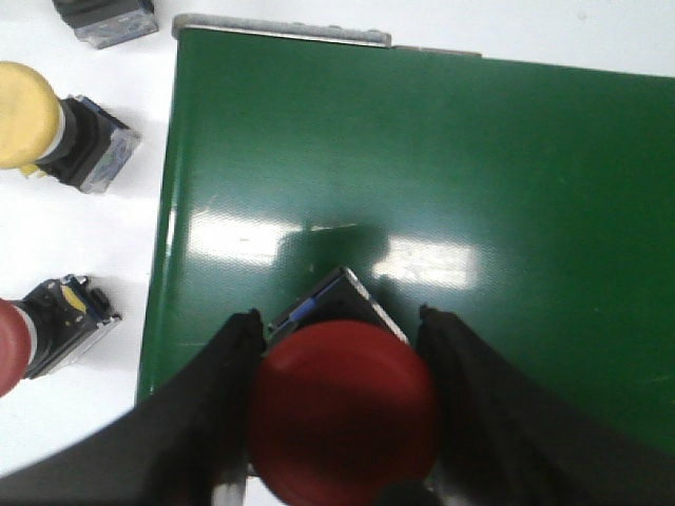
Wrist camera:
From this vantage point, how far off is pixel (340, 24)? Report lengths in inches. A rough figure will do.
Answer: 10
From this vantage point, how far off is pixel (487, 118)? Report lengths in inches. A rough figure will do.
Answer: 7
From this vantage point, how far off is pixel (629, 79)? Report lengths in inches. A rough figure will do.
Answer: 7
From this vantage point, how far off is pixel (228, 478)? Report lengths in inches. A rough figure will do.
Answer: 4
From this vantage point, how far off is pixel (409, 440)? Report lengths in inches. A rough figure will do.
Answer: 4
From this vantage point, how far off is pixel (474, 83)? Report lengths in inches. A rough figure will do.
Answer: 7
